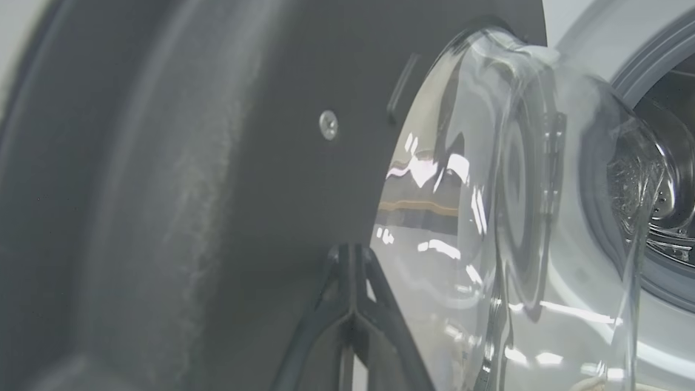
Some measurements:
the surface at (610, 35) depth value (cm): 34.1
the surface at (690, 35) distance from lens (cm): 30.5
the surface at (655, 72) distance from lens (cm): 32.9
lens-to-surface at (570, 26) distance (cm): 34.3
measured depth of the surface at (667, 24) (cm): 31.2
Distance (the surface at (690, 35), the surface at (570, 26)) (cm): 10.0
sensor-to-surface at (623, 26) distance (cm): 33.3
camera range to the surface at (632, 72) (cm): 33.8
